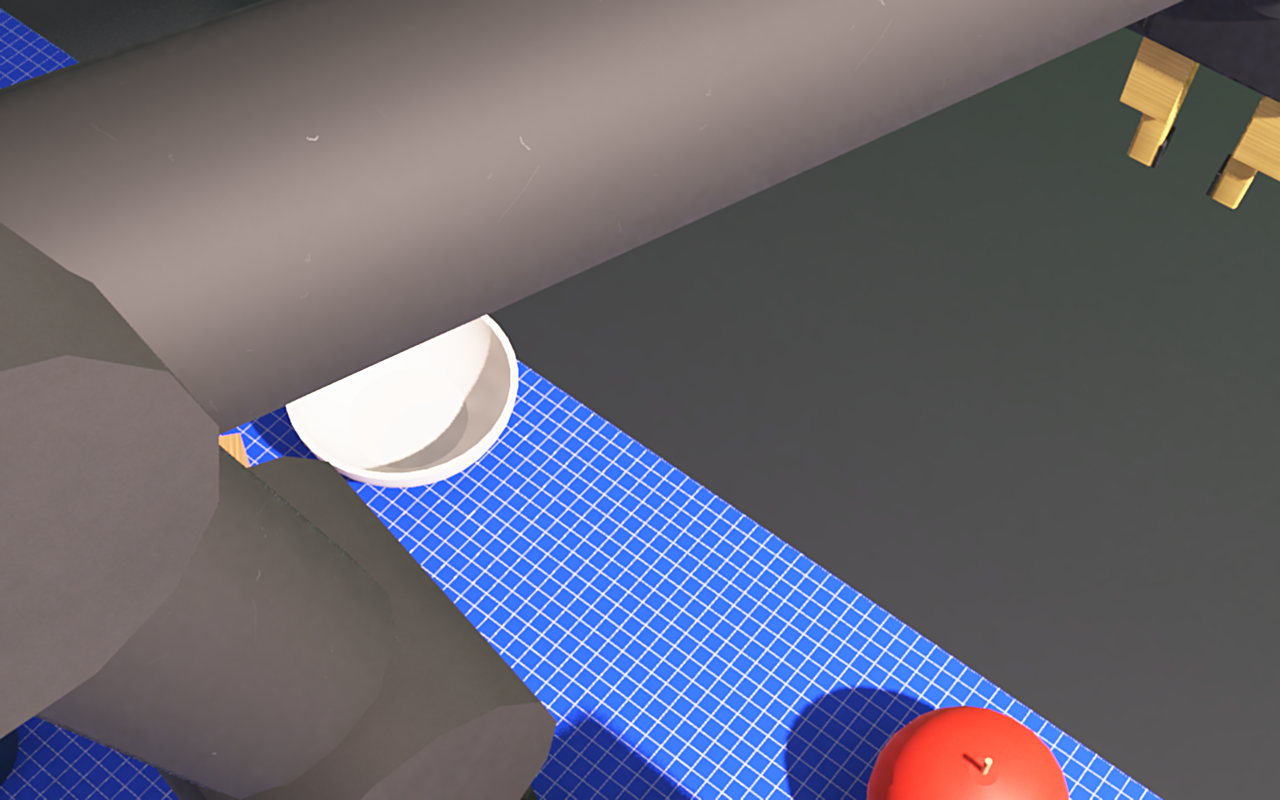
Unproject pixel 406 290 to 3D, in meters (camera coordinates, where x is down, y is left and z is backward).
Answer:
(-0.022, 0.048, -0.356)

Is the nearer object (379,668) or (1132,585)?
(379,668)

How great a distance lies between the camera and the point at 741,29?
384 millimetres

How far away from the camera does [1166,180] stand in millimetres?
1753

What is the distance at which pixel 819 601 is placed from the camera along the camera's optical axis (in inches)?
31.01

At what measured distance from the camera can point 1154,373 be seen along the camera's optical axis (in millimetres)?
1619

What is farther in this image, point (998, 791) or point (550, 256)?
point (998, 791)

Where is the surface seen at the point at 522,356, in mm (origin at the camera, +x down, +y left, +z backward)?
(-40, 109, -1617)

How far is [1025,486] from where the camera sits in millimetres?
1547

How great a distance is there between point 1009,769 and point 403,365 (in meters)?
0.353

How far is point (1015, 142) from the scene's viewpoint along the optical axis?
1779mm

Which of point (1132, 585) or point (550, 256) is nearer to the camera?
point (550, 256)

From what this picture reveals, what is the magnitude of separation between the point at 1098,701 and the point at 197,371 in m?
1.217

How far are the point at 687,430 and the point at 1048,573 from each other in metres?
0.340

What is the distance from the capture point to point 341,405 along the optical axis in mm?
835

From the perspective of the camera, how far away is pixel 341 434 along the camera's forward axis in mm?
826

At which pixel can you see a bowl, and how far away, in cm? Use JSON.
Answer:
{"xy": [415, 410], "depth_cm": 83.7}

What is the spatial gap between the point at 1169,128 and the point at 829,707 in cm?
30.2
